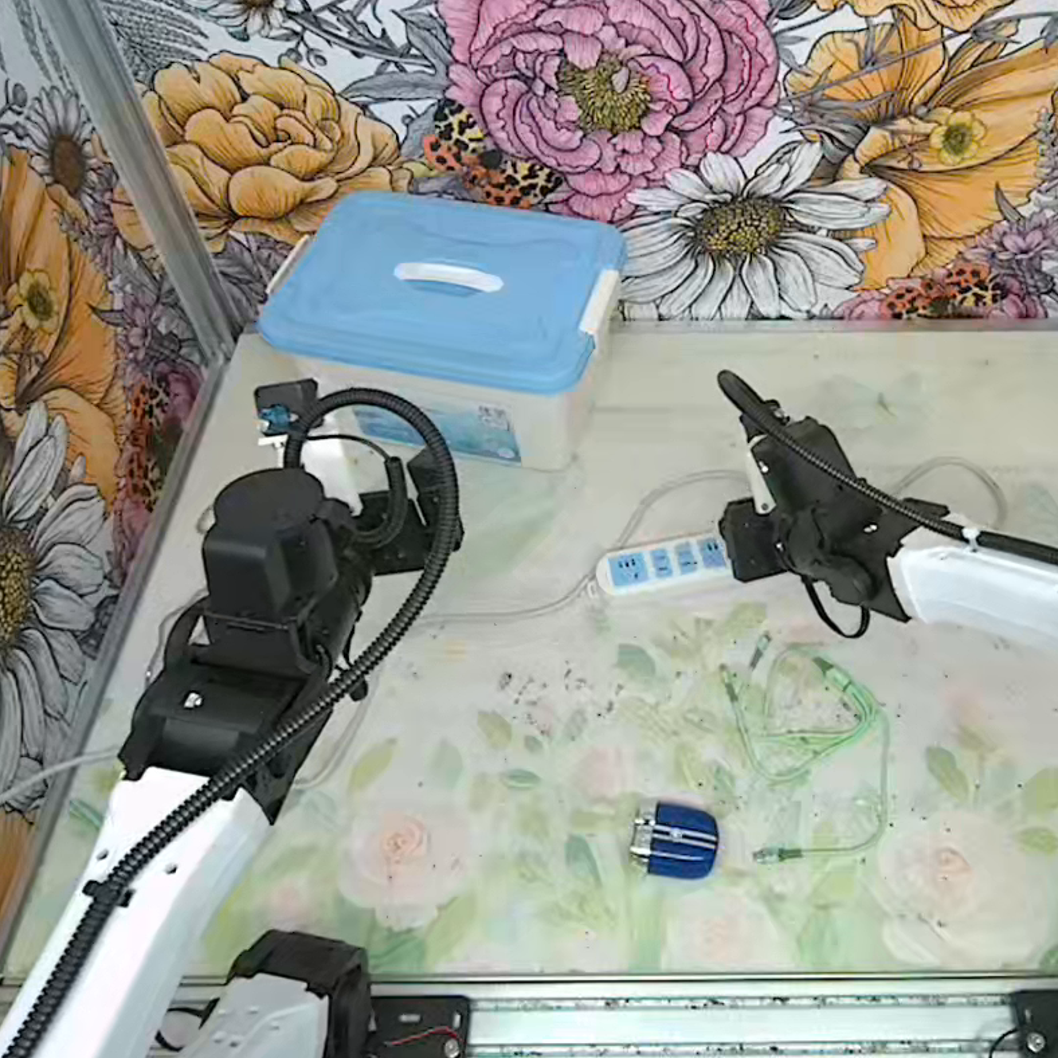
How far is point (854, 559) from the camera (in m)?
0.71
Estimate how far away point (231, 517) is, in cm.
53.6
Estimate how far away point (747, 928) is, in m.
0.81
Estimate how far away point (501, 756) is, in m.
0.90
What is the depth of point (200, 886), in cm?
47.5
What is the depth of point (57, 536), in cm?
94.7
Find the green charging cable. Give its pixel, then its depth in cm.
(884, 721), 92.7 cm
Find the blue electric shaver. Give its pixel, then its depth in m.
(680, 841), 0.824 m
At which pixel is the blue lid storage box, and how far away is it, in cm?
(481, 316), 101.0 cm
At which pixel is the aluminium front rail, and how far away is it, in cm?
(545, 1049), 76.9 cm
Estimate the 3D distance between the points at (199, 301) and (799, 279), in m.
0.72
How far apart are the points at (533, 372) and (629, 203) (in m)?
0.29
